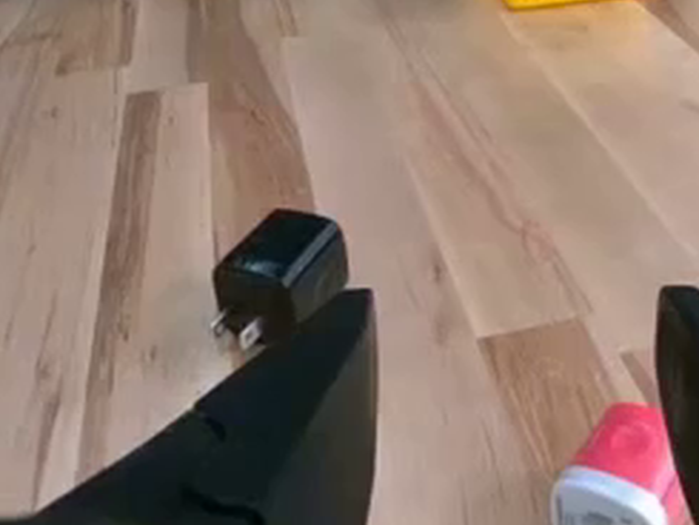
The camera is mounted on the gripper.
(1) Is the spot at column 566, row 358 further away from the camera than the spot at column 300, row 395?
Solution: yes
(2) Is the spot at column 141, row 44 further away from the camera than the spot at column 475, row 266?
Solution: yes
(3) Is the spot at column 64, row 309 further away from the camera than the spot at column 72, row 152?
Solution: no
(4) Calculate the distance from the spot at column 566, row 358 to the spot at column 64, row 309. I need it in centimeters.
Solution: roughly 19.2 cm
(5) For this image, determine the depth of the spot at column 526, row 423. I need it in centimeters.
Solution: roughly 29.1 cm
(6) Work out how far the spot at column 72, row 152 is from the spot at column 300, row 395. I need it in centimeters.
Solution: roughly 43.0 cm
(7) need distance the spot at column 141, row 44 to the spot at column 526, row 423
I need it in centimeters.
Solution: roughly 41.3 cm
